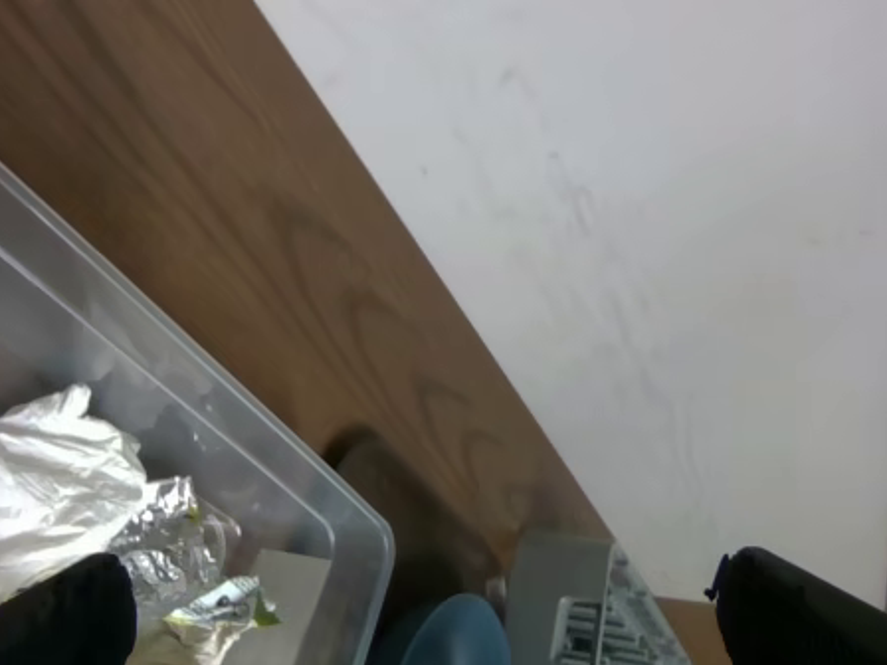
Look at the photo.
* **the crumpled tissue at (8, 485) sideways distance from gripper (metres; count right as positive):** -0.148
* **gap fingertips the wrapper at (236, 606) (metres):** 0.201
* **axial distance tip to the crumpled tissue at (8, 485) (metres):** 0.115
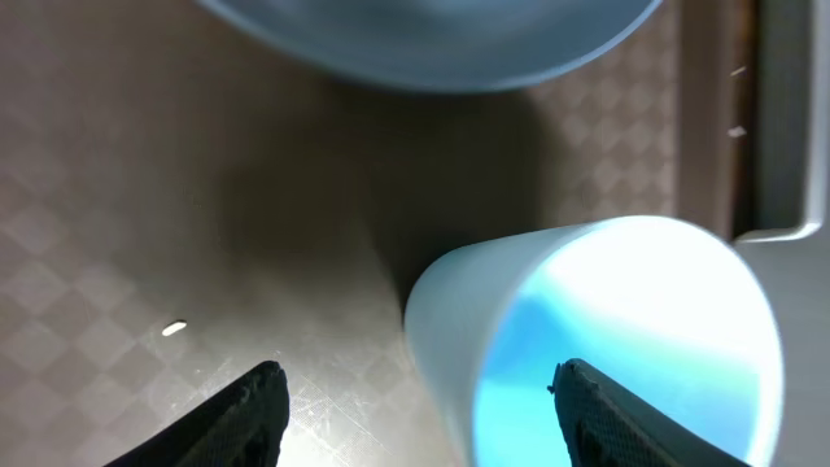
* **the light blue cup at (610, 323) sideways distance from gripper (metres; use signs: + is right):** 0.060
* **gap fingertips the single rice grain at (174, 328) (metres):** 0.087
* **axial distance tip to the light blue cup at (610, 323) (metres):** 0.033
